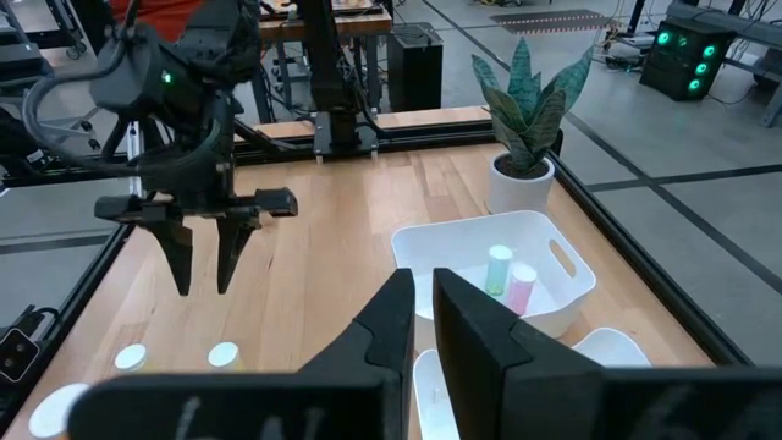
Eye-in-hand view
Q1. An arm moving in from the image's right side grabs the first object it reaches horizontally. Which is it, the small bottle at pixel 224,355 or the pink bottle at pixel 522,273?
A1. the pink bottle

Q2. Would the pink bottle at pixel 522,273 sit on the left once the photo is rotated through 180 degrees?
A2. yes

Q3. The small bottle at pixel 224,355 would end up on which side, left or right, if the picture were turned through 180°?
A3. right

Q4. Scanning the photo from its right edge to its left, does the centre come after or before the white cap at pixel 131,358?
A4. before

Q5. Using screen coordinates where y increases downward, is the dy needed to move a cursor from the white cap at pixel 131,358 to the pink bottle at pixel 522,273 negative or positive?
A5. negative

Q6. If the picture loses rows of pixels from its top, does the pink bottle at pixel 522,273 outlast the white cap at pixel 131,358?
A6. no

